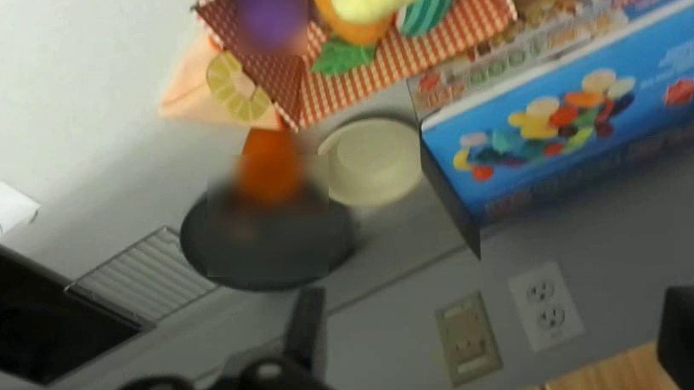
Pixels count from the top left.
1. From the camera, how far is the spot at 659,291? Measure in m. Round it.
0.71 metres.
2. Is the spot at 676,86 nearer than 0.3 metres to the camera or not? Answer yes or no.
No.
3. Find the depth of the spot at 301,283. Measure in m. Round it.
1.05 metres.
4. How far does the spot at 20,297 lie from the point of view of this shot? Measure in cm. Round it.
105 centimetres.
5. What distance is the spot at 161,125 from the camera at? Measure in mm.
827 millimetres.
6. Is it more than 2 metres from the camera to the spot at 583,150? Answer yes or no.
No.
